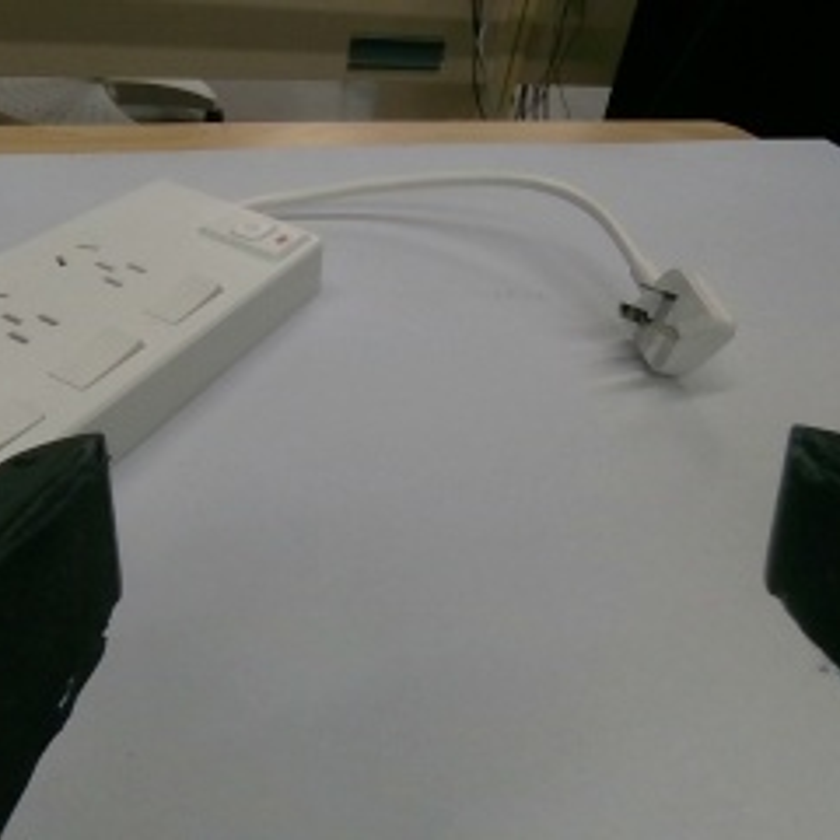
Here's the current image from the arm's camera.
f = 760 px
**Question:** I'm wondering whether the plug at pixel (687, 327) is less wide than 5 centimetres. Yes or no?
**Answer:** yes

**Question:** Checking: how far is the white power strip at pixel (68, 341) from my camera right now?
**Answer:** Depth: 24.1 centimetres.

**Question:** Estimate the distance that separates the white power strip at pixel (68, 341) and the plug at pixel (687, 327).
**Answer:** Roughly 23.0 centimetres in a straight line.

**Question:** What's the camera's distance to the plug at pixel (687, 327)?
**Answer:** Around 29.9 centimetres.

